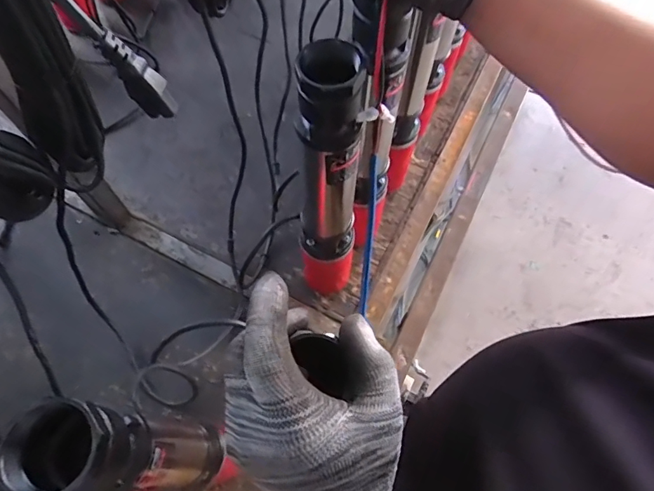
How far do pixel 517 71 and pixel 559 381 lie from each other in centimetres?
25.4

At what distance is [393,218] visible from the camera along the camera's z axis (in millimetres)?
812

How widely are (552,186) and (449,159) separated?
3.877ft

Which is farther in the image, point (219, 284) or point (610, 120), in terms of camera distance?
point (219, 284)

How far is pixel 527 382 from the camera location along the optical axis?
0.348 metres

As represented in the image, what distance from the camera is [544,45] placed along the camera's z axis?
370mm

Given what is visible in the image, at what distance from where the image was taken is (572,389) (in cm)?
30.7

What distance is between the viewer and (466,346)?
1526mm

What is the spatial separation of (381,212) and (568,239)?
1.188 m

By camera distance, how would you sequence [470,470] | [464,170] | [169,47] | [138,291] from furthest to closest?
[464,170] → [169,47] → [138,291] → [470,470]

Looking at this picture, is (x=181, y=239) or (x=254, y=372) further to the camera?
(x=181, y=239)

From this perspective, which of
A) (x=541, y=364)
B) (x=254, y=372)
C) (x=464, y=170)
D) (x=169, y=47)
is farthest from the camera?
(x=464, y=170)

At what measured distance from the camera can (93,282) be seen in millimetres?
738

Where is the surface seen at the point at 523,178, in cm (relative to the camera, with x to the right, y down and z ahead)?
(80.0, -27.1, 188.5)

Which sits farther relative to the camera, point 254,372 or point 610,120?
point 610,120

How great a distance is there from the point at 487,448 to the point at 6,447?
0.972 ft

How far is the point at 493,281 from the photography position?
63.30 inches

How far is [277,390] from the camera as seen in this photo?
22.2 cm

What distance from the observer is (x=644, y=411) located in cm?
25.3

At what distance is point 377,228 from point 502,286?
38.73 inches

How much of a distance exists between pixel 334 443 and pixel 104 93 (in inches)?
35.85

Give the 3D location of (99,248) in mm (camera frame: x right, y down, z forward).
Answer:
(-389, 6, 765)

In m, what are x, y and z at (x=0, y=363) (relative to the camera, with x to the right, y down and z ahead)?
(-0.508, 0.183, 0.692)
